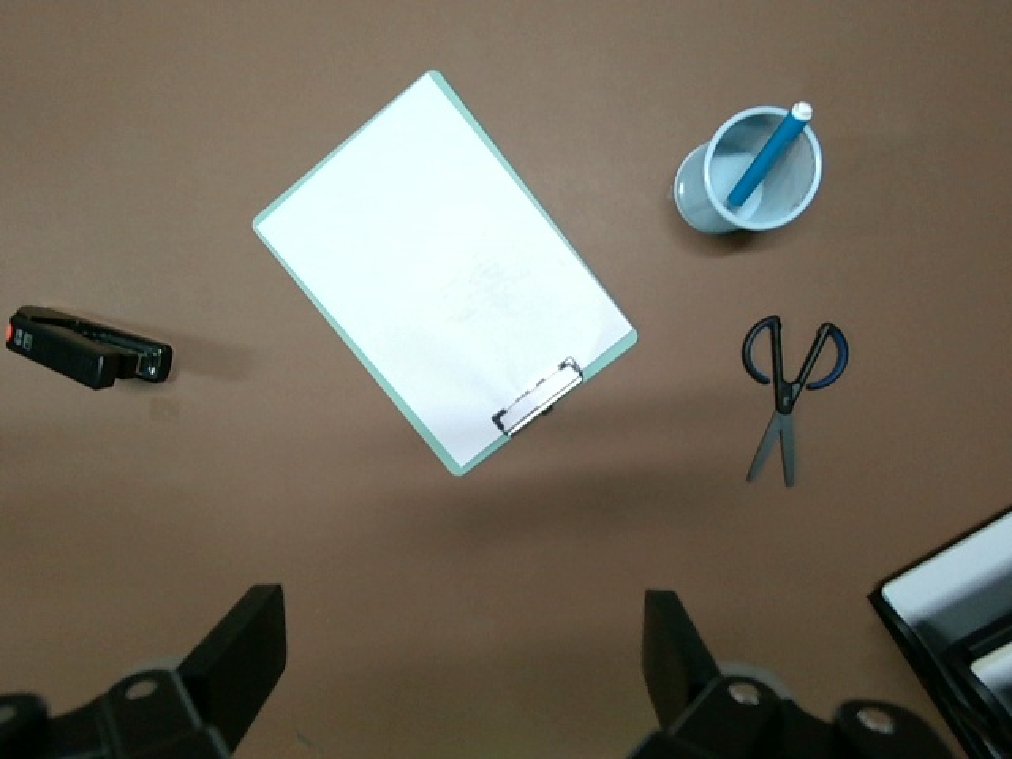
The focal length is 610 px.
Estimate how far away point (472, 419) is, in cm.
58.4
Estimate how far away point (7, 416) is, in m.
0.59
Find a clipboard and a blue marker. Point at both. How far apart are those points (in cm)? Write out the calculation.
Clipboard: at (422, 249), depth ≈ 56.6 cm
Blue marker: at (792, 125), depth ≈ 43.9 cm
Difference in the image plane ≈ 29.2 cm
Depth difference = 56.6 − 43.9 = 12.7 cm
Distance = √(difference in the image plane² + depth difference²) = √(29.2² + 12.7²) = 31.8 cm
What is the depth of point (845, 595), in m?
0.60
